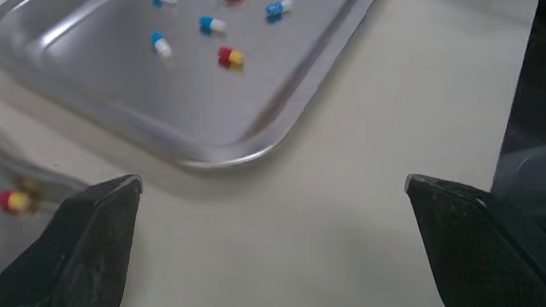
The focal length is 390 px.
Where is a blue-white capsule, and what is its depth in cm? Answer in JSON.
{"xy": [212, 23], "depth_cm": 26.8}
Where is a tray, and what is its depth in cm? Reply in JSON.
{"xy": [70, 37], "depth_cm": 26.6}
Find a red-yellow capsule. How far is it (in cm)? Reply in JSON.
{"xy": [12, 201], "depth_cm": 18.2}
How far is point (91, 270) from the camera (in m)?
0.068
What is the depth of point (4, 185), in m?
0.193
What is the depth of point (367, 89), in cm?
24.2
